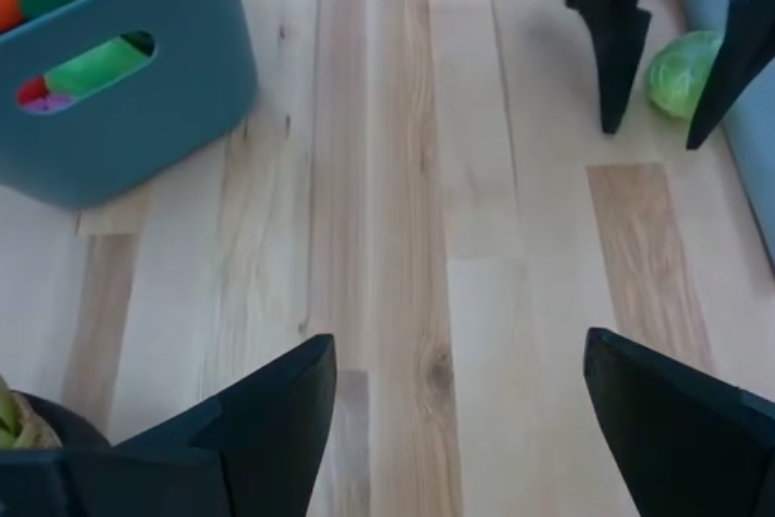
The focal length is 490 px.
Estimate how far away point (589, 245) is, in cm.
27.4
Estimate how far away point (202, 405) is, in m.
0.072
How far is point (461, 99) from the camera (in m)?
0.313
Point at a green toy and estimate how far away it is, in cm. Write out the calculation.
Position in the image: (679, 71)
Edge pixels: (663, 111), (694, 32)
Size in pixels = √((694 − 663)² + (111 − 32)²) = 85 px
Real size ≈ 4.7 cm
Distance from the camera = focal length × real size ÷ size in pixels = 490 × 4.7 ÷ 85 = 27.1 cm
